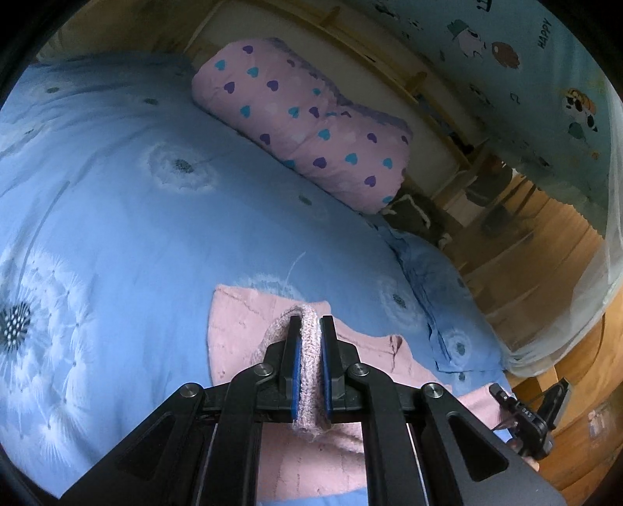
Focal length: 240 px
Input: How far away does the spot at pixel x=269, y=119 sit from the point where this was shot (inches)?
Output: 25.7
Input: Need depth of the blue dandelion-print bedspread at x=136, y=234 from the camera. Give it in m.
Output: 0.230
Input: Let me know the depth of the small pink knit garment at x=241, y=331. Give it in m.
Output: 0.240
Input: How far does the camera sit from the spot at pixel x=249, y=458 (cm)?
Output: 4.1
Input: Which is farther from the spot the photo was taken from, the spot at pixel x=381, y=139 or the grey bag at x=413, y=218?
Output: grey bag at x=413, y=218
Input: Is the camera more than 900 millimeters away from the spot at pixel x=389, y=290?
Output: No.
